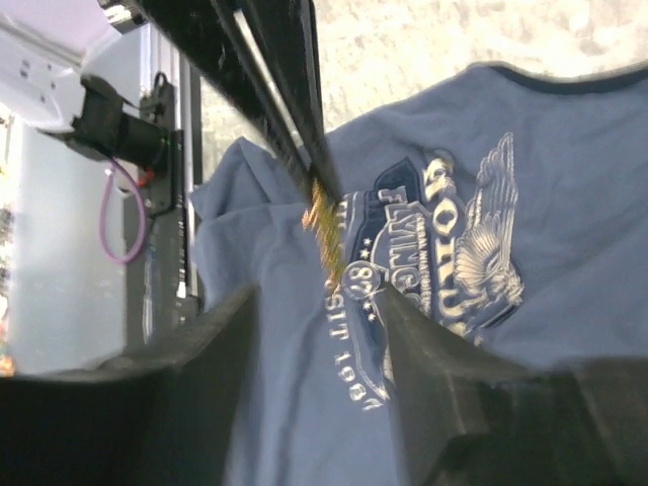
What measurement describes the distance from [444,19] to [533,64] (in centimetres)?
10.0

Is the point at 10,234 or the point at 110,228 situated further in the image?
the point at 10,234

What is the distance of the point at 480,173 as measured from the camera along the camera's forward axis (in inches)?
12.93

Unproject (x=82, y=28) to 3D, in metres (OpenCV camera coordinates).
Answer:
(-0.448, -0.381, 0.707)

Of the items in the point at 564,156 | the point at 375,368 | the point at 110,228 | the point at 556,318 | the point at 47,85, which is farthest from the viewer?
the point at 110,228

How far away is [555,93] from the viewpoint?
314 millimetres

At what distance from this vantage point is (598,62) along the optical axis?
305 millimetres

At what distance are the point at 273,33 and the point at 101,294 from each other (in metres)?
0.606

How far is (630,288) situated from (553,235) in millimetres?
59

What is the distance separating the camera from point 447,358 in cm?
7.7

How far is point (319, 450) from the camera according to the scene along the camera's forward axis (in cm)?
36.3

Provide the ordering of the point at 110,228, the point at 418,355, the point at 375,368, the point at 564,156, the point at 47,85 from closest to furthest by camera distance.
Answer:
1. the point at 418,355
2. the point at 564,156
3. the point at 375,368
4. the point at 47,85
5. the point at 110,228

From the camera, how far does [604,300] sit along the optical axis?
0.269 metres

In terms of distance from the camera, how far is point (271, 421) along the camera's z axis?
15.30 inches

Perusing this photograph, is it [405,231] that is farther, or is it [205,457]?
[405,231]

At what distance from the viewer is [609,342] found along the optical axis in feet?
0.861

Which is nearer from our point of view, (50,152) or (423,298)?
(423,298)

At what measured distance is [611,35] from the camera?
0.303 m

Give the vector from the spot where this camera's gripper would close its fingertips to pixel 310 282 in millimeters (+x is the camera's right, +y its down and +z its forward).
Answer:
(-16, 23, 247)

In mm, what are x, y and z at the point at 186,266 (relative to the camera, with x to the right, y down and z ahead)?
(-187, 33, 512)

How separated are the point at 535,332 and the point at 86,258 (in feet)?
2.107

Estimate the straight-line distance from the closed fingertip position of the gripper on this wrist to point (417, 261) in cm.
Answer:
21.7

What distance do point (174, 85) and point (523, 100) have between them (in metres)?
0.479

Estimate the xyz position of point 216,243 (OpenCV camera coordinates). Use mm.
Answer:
(-122, 3, 420)

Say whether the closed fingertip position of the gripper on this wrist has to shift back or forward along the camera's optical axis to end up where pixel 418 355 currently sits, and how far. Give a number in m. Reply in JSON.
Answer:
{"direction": "back", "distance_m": 0.069}

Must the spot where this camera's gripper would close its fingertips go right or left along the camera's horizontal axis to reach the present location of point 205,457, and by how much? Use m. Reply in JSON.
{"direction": "left", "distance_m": 0.022}

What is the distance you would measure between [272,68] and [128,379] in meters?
0.084
